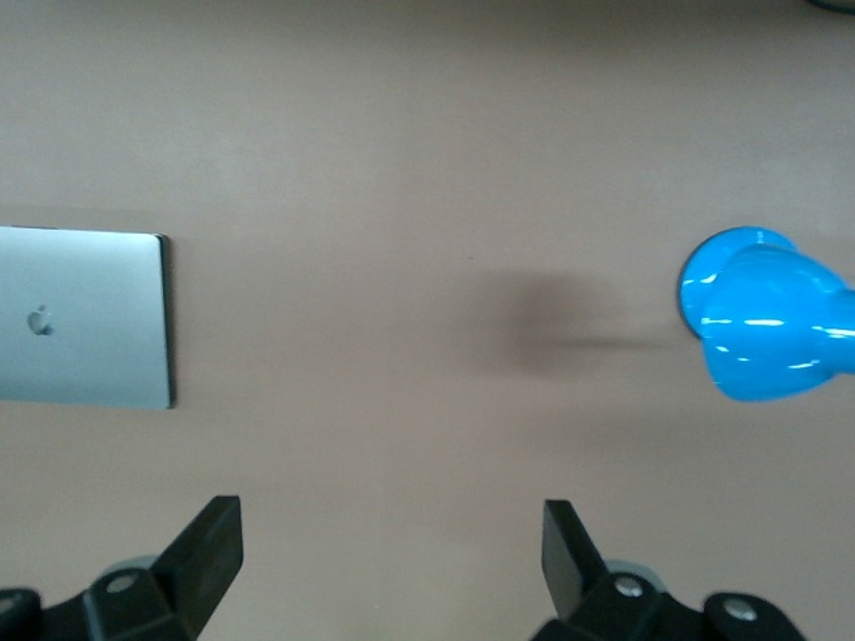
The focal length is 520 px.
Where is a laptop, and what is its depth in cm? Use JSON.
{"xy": [84, 323], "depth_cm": 60.8}
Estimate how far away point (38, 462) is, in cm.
65.1
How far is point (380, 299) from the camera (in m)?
0.604
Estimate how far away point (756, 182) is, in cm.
57.0
